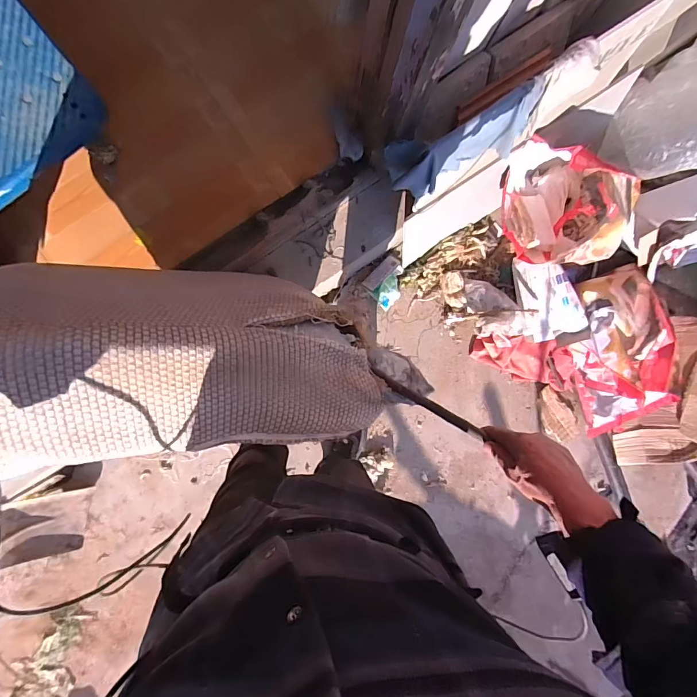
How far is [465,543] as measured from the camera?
4.616ft

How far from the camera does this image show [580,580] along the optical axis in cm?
41.8

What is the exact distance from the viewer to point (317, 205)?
1.05 meters

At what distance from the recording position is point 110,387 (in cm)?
47.2

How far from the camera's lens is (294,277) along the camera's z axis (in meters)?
1.09

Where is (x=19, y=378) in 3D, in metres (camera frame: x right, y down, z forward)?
(-0.349, 0.032, 0.427)

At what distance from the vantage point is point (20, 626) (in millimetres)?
1260

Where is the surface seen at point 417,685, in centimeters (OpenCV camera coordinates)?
(3.6, 17.3, 20.8)

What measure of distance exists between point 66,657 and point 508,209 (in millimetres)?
1923

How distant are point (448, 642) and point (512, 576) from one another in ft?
4.76

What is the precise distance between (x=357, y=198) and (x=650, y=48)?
898 mm

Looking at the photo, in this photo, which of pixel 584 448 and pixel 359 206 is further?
pixel 584 448

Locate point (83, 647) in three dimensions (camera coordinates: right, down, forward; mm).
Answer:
(-848, 956, 1289)

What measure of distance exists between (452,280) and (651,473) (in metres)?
1.00

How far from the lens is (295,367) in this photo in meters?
0.58

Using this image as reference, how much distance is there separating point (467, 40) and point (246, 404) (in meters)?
0.83

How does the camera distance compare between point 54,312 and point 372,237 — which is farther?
point 372,237

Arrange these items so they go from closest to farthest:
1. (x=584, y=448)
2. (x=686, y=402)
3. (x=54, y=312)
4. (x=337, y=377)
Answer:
(x=54, y=312) < (x=337, y=377) < (x=686, y=402) < (x=584, y=448)

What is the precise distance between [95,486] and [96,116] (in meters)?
1.04

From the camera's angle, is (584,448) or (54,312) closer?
(54,312)

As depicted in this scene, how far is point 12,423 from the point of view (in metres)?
0.44

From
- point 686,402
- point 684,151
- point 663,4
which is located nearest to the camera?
point 663,4

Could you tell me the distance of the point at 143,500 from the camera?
4.147 feet
